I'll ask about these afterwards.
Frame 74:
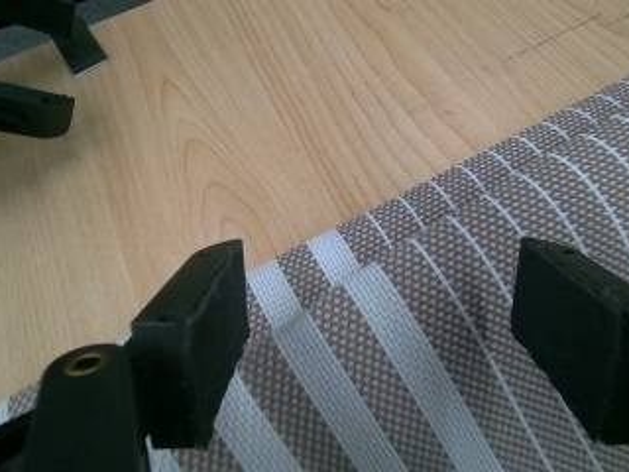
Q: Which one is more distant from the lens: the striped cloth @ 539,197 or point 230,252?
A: striped cloth @ 539,197
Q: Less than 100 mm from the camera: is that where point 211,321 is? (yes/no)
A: yes
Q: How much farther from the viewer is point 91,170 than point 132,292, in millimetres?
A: 29
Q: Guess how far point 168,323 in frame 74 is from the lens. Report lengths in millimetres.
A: 66
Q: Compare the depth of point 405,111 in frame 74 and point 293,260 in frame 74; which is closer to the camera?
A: point 293,260 in frame 74
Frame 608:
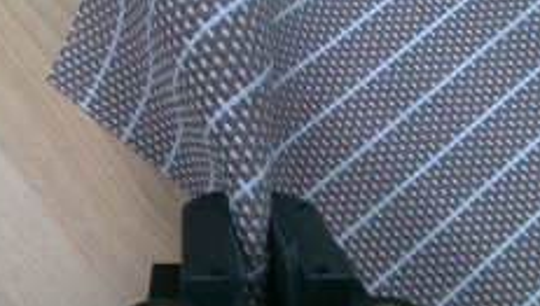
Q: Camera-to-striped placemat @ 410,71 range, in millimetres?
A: 125
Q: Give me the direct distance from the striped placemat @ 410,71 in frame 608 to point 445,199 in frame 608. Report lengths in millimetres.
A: 31
